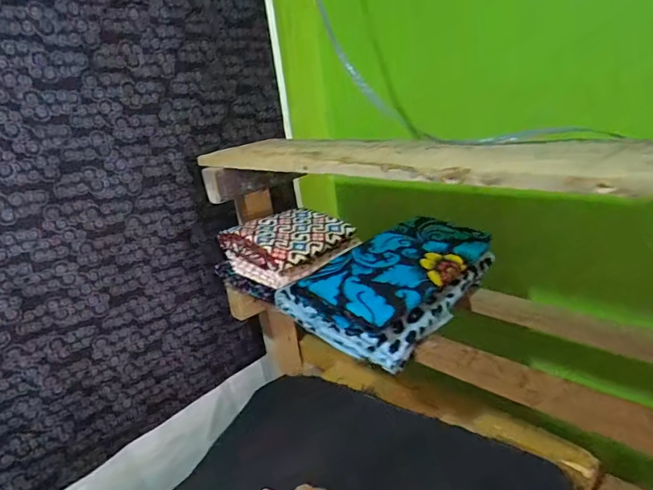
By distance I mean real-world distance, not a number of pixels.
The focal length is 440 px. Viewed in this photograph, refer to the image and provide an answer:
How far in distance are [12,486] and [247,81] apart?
74.4cm

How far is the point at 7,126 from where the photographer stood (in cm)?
57.5

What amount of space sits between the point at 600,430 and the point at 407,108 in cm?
63.0

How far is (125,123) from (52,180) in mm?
137

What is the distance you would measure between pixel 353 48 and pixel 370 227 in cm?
42.9

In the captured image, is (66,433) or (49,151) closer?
(49,151)

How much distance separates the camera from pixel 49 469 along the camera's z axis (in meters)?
0.665

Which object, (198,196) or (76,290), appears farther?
(198,196)

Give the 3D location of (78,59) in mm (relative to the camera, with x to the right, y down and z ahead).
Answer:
(-351, -263, 620)

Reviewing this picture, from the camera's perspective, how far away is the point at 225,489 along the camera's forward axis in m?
0.771

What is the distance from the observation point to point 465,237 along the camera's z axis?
2.137 feet

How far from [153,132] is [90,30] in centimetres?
16.1

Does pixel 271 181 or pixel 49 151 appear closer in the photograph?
pixel 49 151

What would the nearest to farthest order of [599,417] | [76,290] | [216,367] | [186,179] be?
[599,417]
[76,290]
[186,179]
[216,367]

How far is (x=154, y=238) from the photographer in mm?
747

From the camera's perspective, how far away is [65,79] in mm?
614

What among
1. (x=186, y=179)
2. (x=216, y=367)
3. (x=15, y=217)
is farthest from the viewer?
(x=216, y=367)

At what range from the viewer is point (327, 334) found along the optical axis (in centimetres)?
56.0

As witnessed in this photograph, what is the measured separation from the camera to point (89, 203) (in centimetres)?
66.2

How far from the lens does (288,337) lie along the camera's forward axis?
90.1 cm

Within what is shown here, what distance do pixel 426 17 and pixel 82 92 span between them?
1.841 feet

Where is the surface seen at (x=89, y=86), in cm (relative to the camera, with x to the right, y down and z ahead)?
(-34.5, -23.0, 63.7)

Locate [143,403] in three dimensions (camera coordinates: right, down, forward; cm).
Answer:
(-32.1, 27.9, 77.0)
